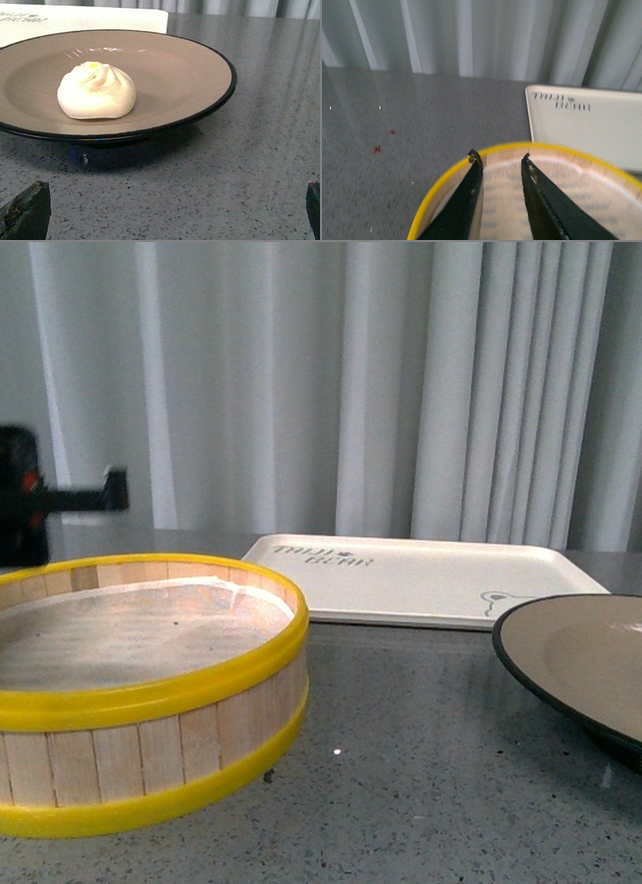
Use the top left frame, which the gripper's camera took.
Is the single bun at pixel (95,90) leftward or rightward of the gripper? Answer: Left
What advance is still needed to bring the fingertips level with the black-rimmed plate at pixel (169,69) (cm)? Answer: Roughly 22.3 cm
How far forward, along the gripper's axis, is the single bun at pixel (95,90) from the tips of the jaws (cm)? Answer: Roughly 12.8 cm
